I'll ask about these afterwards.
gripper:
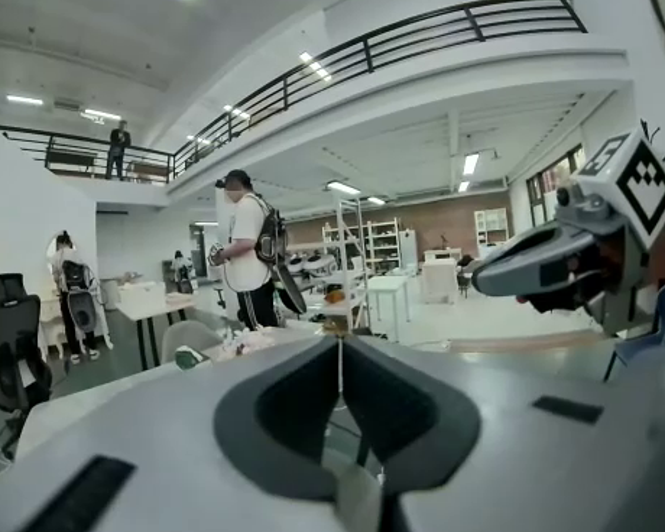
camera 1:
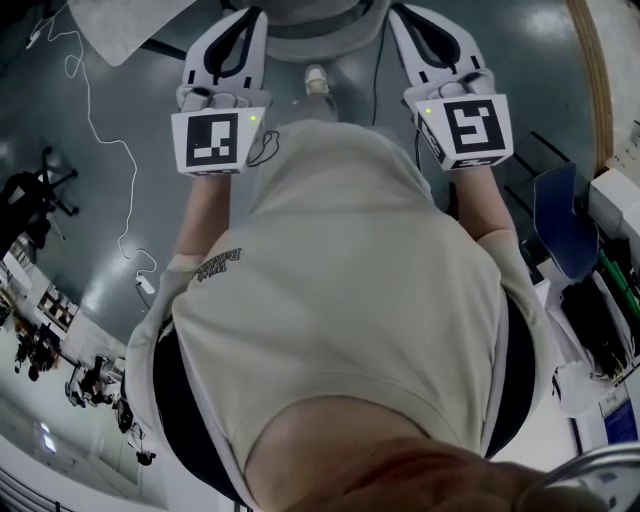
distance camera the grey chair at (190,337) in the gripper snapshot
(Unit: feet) Approx. 3.9 feet.
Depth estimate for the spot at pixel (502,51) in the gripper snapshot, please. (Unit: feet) Approx. 3.3 feet.
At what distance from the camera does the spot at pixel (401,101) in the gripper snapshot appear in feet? Approx. 5.4 feet.
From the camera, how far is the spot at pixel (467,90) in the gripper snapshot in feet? Approx. 4.4 feet.
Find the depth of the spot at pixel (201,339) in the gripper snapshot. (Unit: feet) Approx. 4.0 feet.
